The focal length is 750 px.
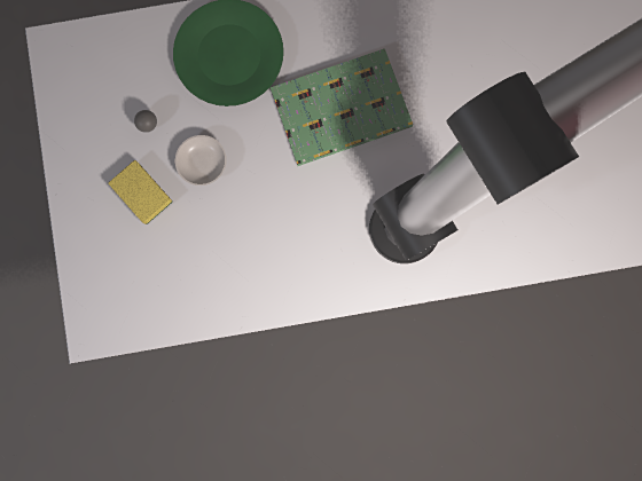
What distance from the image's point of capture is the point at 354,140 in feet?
4.682

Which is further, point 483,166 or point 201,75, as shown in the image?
point 201,75

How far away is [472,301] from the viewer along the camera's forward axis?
202.4 centimetres

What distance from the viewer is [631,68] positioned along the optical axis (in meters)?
0.831

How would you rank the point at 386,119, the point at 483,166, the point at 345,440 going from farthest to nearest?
1. the point at 345,440
2. the point at 386,119
3. the point at 483,166

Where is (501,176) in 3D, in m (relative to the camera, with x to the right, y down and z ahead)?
(0.190, -0.067, 0.796)

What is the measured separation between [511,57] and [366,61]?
283 millimetres

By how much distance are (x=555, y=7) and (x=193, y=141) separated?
0.750 meters

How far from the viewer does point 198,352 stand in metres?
2.013

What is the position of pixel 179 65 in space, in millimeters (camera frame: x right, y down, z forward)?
(-272, -336, 1442)

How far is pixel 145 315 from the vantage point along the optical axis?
141.2 cm

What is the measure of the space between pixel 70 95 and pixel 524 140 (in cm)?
98.6

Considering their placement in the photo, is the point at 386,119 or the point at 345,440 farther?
the point at 345,440

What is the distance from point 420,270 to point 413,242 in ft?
0.738

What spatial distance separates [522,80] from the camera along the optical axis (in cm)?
79.4

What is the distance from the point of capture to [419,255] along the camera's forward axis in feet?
4.548

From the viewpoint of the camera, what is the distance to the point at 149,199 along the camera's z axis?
1409 mm
